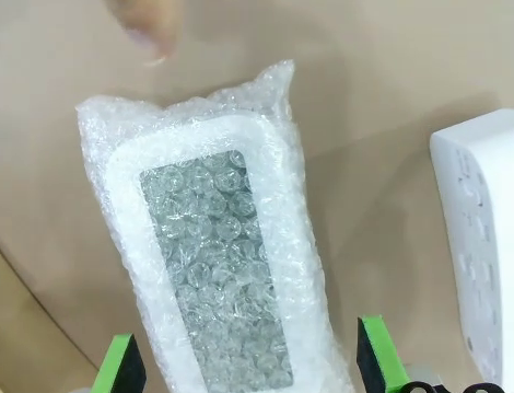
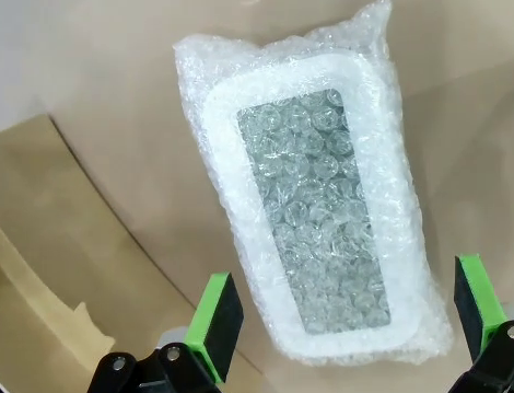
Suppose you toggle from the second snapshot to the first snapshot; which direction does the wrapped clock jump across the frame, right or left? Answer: left
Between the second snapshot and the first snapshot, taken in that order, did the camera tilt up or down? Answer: up
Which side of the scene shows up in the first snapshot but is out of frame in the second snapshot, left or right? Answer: right
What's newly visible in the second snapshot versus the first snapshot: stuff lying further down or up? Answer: down
